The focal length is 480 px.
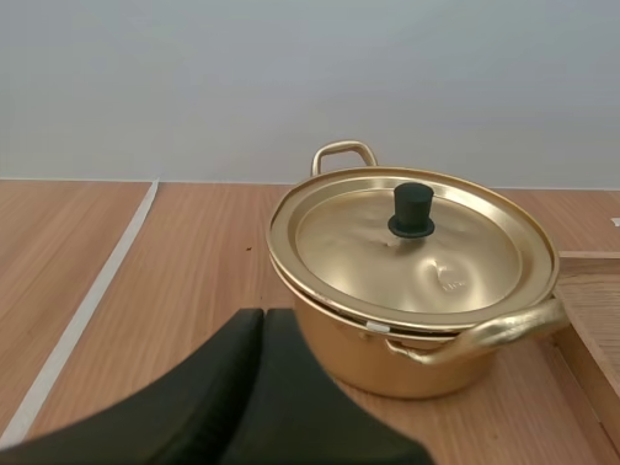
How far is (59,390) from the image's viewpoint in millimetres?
277

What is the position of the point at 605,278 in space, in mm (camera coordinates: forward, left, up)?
(356, -223, -35)

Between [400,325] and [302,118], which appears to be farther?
[302,118]

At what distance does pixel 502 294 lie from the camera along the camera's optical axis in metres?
0.245

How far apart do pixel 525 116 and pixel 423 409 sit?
0.315 meters

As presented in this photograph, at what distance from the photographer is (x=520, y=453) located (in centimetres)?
24.8

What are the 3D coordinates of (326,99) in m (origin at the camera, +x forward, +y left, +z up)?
(0.446, -0.016, 0.126)

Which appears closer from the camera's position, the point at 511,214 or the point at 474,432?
the point at 474,432

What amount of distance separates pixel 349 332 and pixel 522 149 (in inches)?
12.99

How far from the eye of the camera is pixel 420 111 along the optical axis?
0.452 metres

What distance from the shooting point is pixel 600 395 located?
10.36 inches

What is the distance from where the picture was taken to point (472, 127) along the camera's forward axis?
1.511 feet

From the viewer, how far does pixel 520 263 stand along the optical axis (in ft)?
0.889

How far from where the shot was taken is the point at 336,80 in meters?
0.436

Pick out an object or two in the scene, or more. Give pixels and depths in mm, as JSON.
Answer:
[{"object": "black knob", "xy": [412, 212], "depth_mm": 271}]

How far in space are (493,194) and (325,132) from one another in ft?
0.628

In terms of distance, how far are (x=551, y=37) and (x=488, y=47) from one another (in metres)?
0.056

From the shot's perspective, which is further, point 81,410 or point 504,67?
point 504,67
